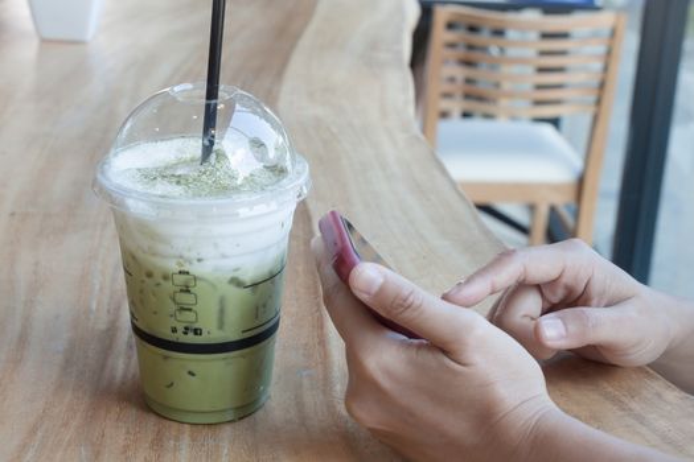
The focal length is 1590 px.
the chair backrest max extent	0.43 m
